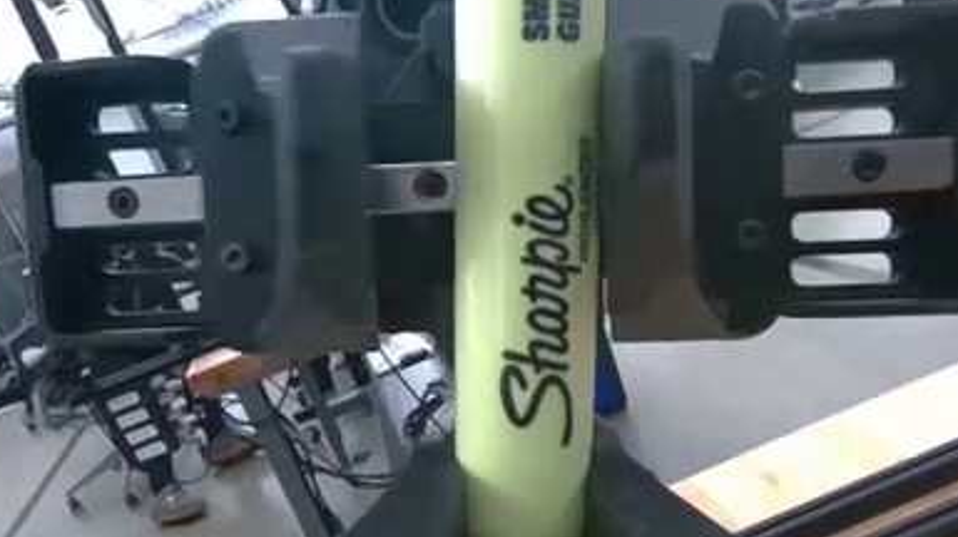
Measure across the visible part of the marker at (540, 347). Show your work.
Physical size ≈ 1.6 cm
Opposite edges: (455, 347), (594, 348)
Size in pixels = √((594 − 455)² + (348 − 347)²) = 139 px
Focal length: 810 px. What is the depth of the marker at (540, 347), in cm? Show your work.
Distance from the camera = focal length × physical size / size in pixels = 810 × 1.6 / 139 = 9.3 cm
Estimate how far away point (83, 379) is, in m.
1.872
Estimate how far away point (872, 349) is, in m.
2.464
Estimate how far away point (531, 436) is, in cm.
9.4
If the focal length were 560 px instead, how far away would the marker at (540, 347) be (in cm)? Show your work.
Distance from the camera = focal length × physical size / size in pixels = 560 × 1.6 / 139 = 6.4 cm
